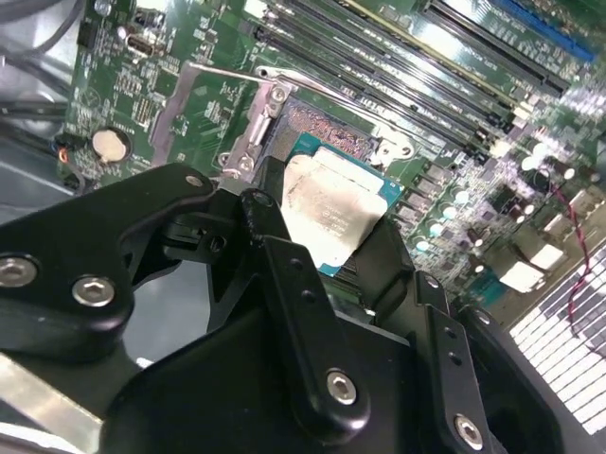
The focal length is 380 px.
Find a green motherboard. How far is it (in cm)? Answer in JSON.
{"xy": [470, 99], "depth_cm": 20.7}
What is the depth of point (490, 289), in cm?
26.5
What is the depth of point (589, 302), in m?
0.235
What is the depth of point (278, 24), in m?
0.191
